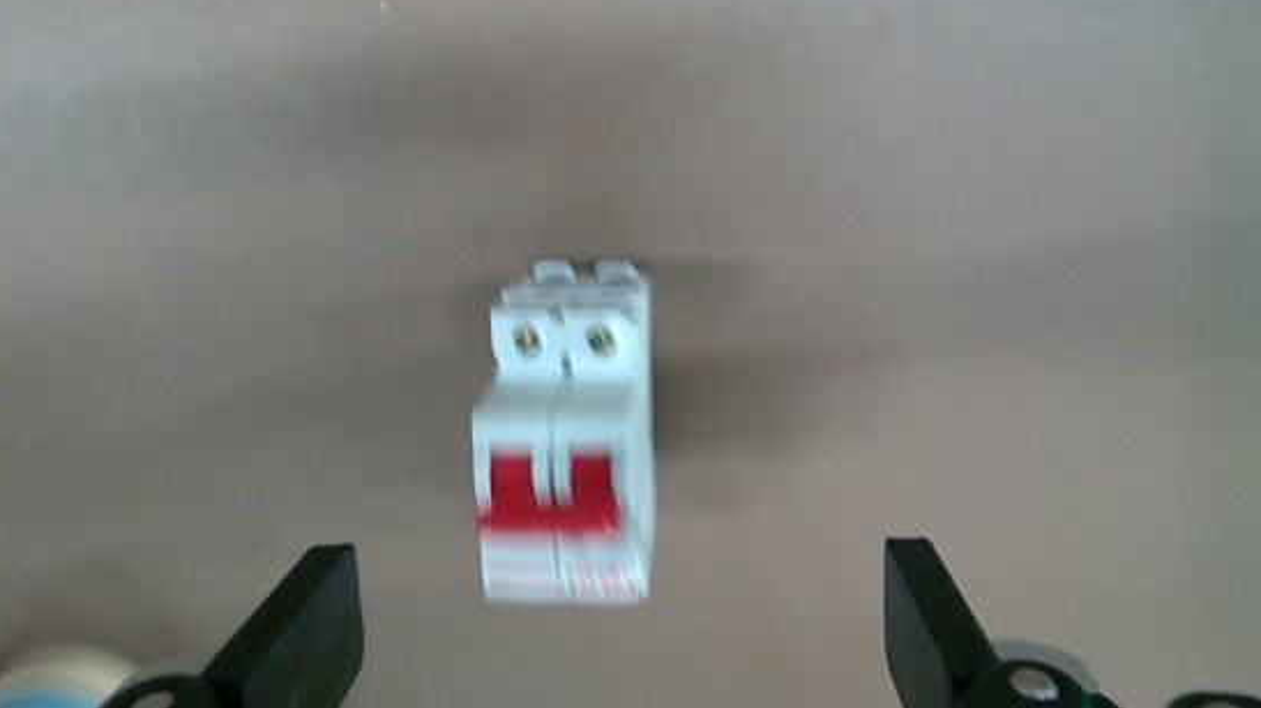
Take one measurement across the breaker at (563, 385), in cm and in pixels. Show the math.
Actual span ≈ 8.8 cm
Edge pixels: (563, 261), (563, 603)
Span in the image = 603 − 261 = 342 px
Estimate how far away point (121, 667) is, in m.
0.286
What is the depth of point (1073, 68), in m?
0.235
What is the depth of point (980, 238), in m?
0.247
